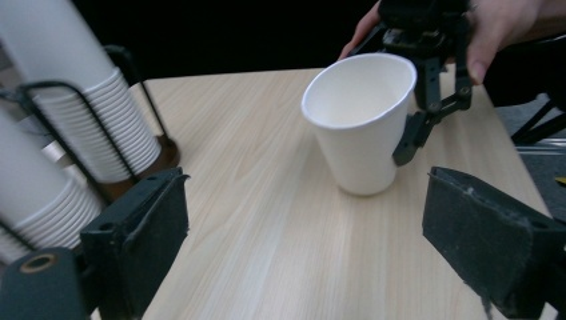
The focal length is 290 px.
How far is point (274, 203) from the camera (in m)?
0.264
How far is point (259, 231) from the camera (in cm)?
24.3
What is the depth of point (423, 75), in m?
0.230
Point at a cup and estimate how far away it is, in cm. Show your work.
Position in the image: (357, 96)
Endpoints: (338, 184), (366, 53)
Apparent size = sqrt((366 - 338)^2 + (184 - 53)^2) = 134 px
Actual size: about 11.3 cm
Distance from the camera = focal length * actual size / apparent size = 290 * 11.3 / 134 = 24.5 cm
